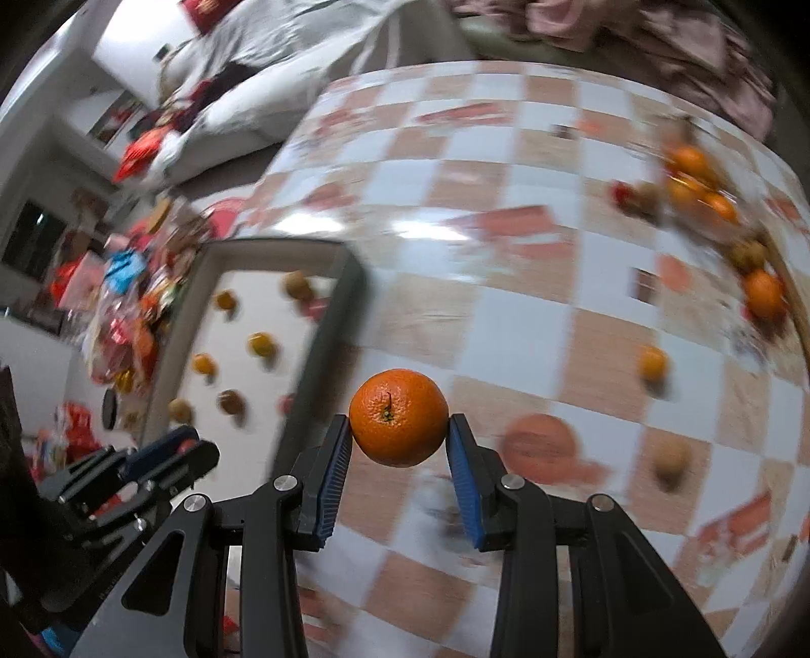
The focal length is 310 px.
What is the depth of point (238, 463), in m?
0.232
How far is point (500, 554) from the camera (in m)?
0.152
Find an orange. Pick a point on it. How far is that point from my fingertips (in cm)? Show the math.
Where the fingertips would meet: at (400, 431), depth ≈ 12.9 cm
Orange: at (398, 417), depth ≈ 10.5 cm
Forward = object depth − fingertip depth = 10.5 − 12.9 = -2.4 cm
Right of the fingertips ≈ -0.1 cm
Down from the fingertips ≈ -1.2 cm
Distance = √(forward² + right² + down²) = √((-2.4)² + (-0.1)² + (-1.2)²) = 2.7 cm
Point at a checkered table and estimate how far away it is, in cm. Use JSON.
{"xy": [506, 324], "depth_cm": 19.4}
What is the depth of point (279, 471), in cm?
19.5
